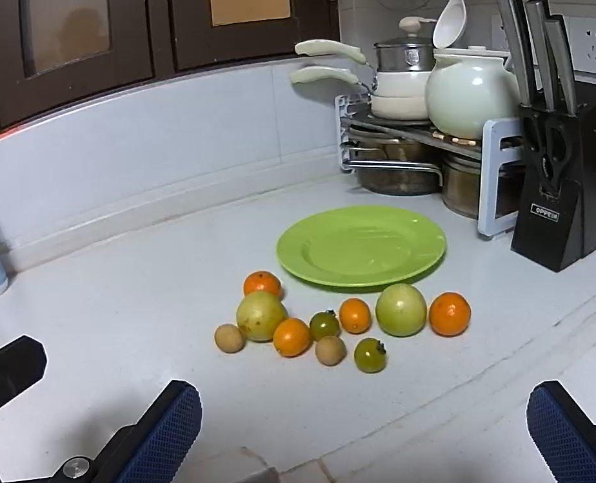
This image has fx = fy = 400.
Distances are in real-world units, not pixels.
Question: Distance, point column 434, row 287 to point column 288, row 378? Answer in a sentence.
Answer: The estimated distance from point column 288, row 378 to point column 434, row 287 is 20.2 cm.

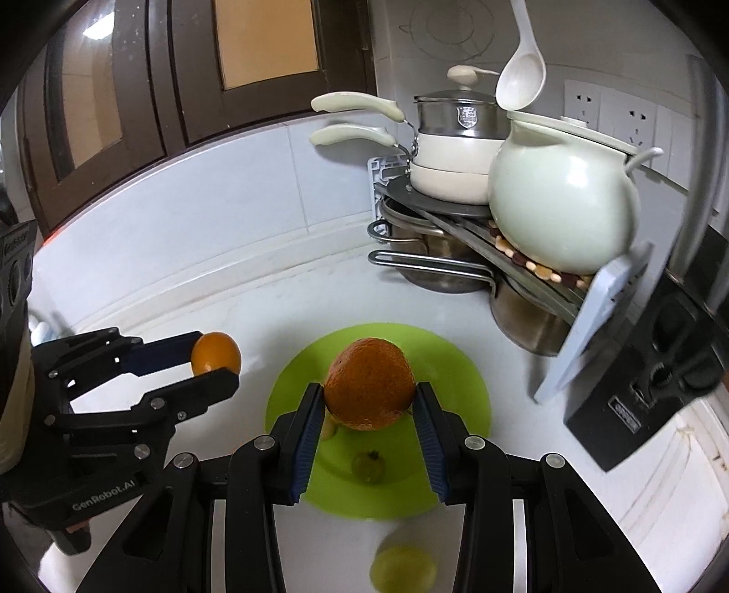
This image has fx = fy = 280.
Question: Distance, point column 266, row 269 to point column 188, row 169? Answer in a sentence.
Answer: The estimated distance from point column 188, row 169 to point column 266, row 269 is 22.8 cm.

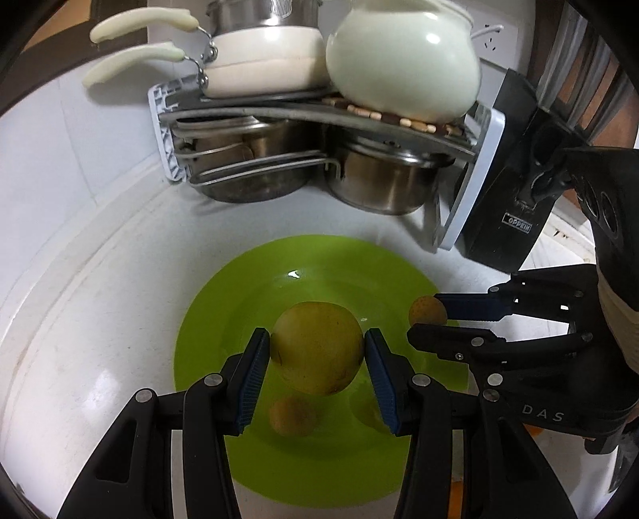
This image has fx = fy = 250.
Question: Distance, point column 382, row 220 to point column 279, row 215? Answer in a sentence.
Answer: The estimated distance from point column 279, row 215 to point column 382, row 220 is 12.5 cm.

